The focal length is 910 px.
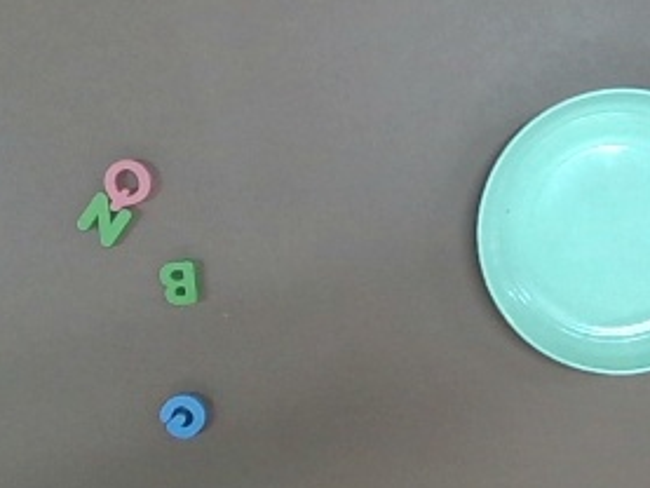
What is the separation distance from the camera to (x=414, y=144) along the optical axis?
0.638 metres

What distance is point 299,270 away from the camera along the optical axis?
0.658 meters

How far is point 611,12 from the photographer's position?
60.9 centimetres

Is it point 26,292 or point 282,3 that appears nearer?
point 282,3

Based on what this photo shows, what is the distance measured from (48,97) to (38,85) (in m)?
0.010

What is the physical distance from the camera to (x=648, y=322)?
2.059ft

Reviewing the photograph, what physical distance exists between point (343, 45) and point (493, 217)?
0.159m

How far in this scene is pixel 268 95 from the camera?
0.646 meters

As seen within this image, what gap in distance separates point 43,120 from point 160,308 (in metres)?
0.157

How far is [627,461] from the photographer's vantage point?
645mm

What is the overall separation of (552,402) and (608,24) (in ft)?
0.894

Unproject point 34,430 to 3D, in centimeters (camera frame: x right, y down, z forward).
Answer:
(-20.9, 13.5, 69.6)

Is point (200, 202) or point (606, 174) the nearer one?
point (606, 174)

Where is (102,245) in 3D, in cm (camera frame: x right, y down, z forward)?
(-15.7, 0.0, 67.3)

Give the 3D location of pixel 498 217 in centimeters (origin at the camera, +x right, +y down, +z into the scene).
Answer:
(12.2, -1.9, 62.5)

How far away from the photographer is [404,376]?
658 millimetres

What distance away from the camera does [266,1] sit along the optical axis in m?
0.638

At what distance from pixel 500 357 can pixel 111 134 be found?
0.320 meters

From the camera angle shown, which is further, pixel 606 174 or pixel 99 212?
pixel 99 212

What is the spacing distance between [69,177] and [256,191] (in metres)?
0.134

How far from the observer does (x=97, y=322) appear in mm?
681
